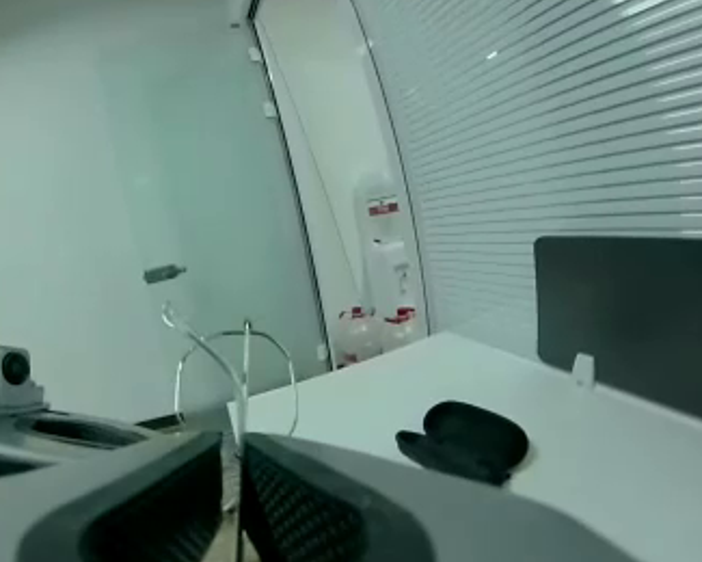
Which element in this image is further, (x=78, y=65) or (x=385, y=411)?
(x=78, y=65)

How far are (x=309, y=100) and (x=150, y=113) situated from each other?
37.82 inches

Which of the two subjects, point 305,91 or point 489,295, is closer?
point 489,295

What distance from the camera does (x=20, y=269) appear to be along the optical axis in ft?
3.531

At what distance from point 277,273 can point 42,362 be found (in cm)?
136.7

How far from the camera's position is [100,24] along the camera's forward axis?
113.5cm

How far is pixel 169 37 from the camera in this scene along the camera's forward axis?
130.5cm

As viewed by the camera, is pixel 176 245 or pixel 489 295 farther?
pixel 176 245

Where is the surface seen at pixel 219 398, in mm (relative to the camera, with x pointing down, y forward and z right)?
(627, 1542, -652)

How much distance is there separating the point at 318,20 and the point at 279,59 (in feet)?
1.502

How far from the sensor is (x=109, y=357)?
130.2cm

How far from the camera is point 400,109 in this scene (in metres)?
0.822

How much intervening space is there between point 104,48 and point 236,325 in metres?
1.687

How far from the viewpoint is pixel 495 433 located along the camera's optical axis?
445 mm

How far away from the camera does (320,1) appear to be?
1.869m

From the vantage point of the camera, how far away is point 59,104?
108.9 centimetres

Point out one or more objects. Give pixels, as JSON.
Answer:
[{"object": "glasses", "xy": [238, 357]}]

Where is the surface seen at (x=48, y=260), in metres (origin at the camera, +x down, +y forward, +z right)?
(-0.102, 1.140, -1.463)
